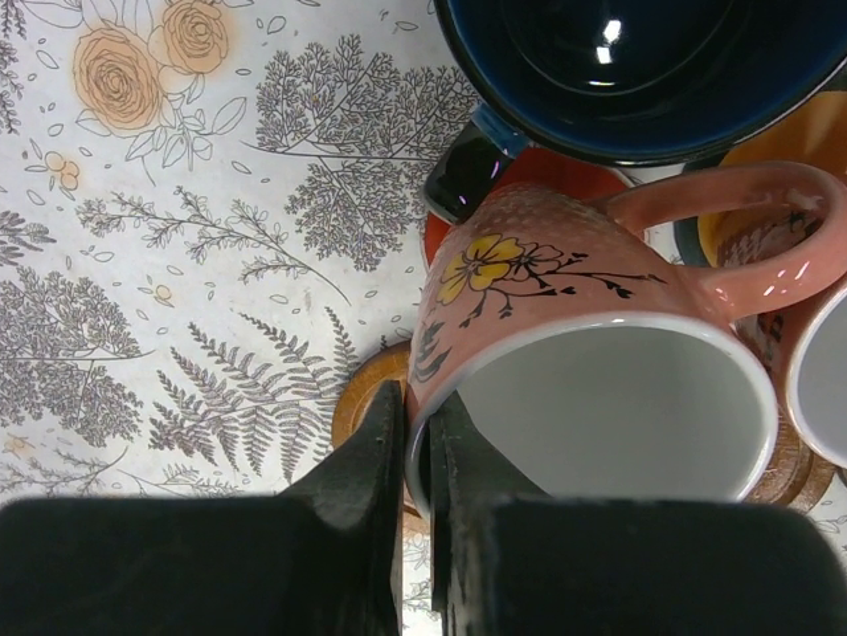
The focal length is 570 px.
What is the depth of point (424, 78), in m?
0.210
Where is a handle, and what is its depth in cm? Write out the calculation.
Pixel: (489, 145)
Opposite edges: (448, 150), (492, 185)
Size in the image = √((492 − 448)² + (185 − 150)²) = 56 px
True size ≈ 1.5 cm
Distance from the camera = focal length × true size / size in the image = 570 × 1.5 / 56 = 15.3 cm
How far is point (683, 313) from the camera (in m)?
0.106
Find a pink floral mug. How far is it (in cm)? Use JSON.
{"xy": [539, 257], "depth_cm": 12.7}
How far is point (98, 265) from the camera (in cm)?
27.1
